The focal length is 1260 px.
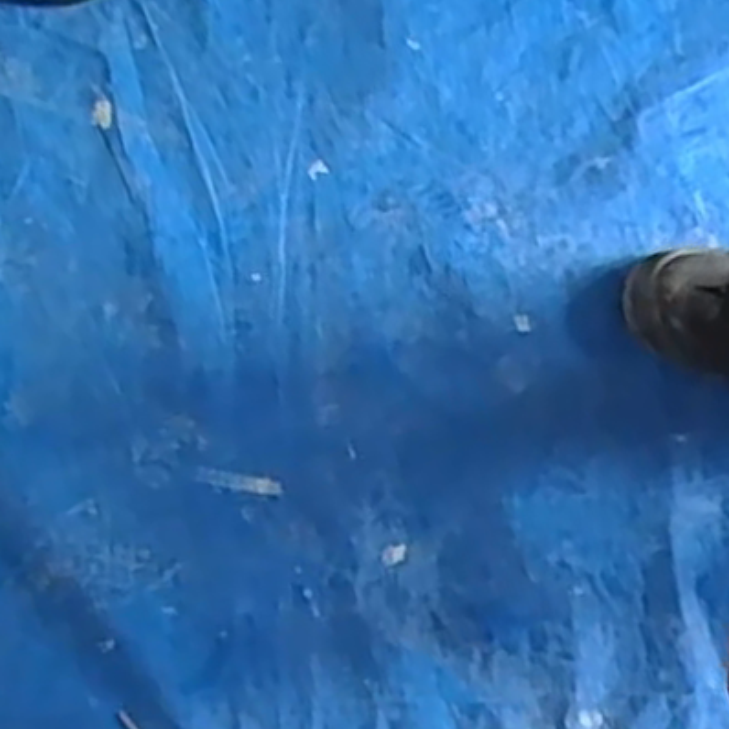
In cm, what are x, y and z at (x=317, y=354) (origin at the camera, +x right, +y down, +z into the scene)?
(-4.0, -0.8, 107.1)

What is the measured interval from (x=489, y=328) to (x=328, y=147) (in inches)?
8.65

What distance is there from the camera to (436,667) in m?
1.004

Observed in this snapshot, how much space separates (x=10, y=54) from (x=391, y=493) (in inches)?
20.69

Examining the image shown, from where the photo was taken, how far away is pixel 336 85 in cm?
114.0

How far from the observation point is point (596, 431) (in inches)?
41.43

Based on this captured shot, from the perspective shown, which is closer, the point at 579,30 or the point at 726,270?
the point at 726,270

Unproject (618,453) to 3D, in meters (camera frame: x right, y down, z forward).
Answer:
(0.208, 0.073, 1.050)

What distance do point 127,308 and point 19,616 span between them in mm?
271

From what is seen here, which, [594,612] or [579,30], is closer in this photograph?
[594,612]

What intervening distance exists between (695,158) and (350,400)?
0.373 meters

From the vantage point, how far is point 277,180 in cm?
110.9

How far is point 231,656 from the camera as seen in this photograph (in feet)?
3.291

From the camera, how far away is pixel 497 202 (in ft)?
3.613

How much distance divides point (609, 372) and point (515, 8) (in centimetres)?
35.3

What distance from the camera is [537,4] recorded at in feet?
3.815

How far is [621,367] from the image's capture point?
105.9cm

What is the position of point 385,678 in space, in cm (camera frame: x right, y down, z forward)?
(1.6, 24.8, 99.7)

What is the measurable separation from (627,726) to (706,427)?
9.90 inches

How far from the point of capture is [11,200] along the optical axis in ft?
3.588
